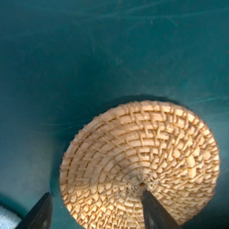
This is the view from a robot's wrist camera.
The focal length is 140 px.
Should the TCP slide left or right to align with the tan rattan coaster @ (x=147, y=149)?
right
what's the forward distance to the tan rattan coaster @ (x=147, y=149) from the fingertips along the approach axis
0.5 centimetres
